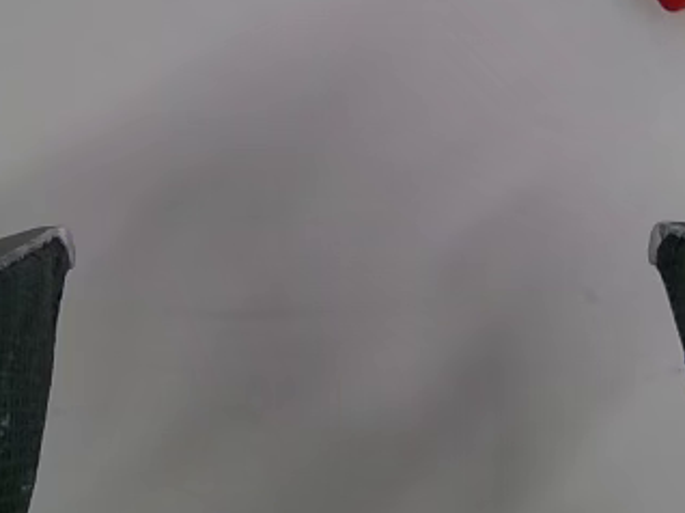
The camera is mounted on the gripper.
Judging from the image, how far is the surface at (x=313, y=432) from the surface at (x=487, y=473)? 31 millimetres
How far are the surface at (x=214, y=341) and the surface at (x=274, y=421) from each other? 19 millimetres
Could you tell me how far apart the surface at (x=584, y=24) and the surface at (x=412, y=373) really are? 103 millimetres
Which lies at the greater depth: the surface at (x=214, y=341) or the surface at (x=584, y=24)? the surface at (x=584, y=24)
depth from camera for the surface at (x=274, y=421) 154 millimetres
